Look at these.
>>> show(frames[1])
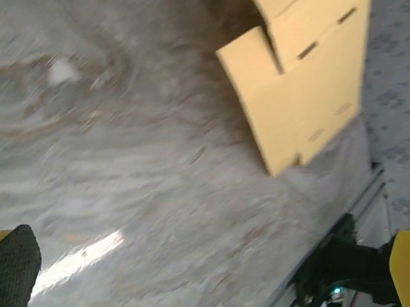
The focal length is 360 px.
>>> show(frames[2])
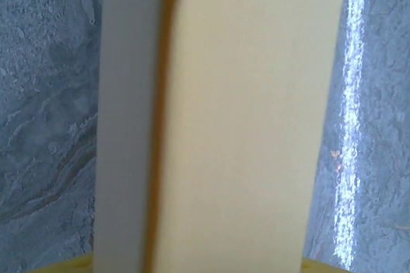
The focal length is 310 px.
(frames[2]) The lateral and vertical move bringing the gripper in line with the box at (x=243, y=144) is one centimetre to the right and five centimetres up.
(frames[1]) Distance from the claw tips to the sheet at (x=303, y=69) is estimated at twenty-three centimetres.
